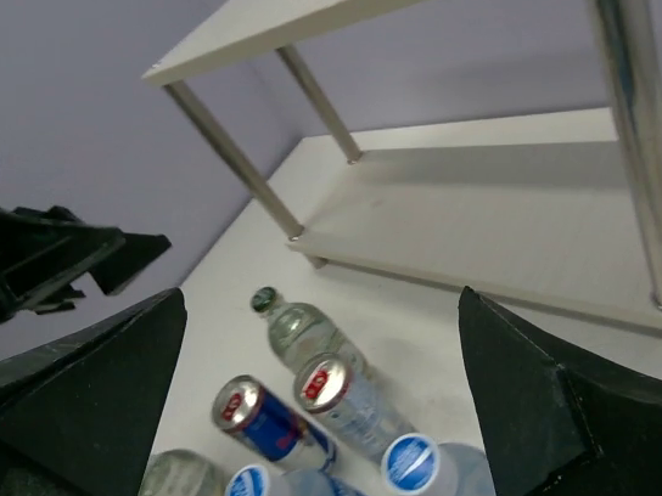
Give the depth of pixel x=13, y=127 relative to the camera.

around 71.9 cm

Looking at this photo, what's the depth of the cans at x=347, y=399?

around 37.0 cm

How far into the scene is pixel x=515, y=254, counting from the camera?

around 44.8 cm

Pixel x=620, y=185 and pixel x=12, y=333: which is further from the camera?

pixel x=12, y=333

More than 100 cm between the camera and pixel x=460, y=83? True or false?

false

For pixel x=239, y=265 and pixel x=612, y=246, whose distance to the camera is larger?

pixel x=239, y=265

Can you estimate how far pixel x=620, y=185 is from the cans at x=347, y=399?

around 31.4 cm

